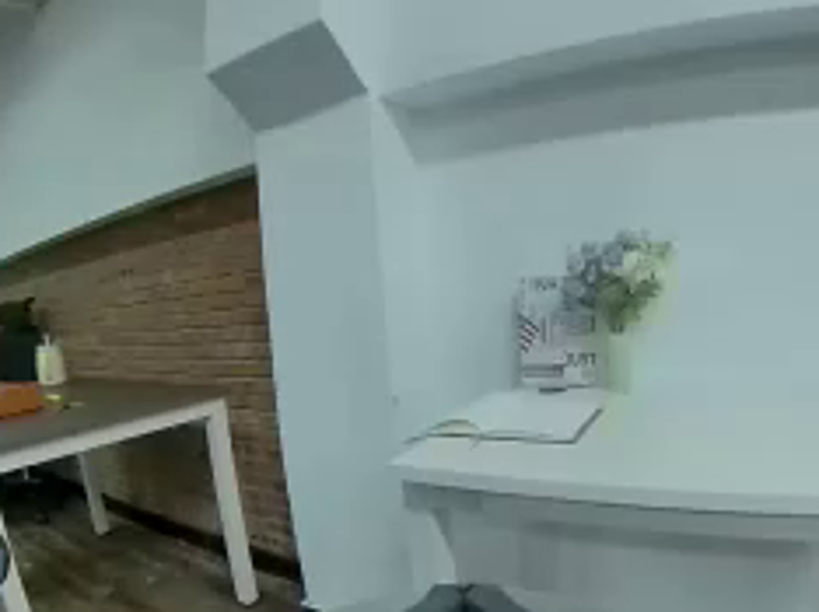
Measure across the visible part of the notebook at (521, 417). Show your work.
Actual span ≈ 25.3 cm
Edge pixels: (449, 417), (593, 417)
Span in pixels = 593 − 449 = 144 px
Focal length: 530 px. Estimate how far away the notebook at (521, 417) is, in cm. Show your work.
Distance = focal length × actual span / span in pixels = 530 × 25.3 / 144 = 93.1 cm
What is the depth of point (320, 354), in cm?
132.6
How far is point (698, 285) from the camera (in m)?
1.078
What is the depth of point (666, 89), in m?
1.069
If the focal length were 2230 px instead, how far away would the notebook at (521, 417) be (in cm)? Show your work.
Distance = focal length × actual span / span in pixels = 2230 × 25.3 / 144 = 391.8 cm
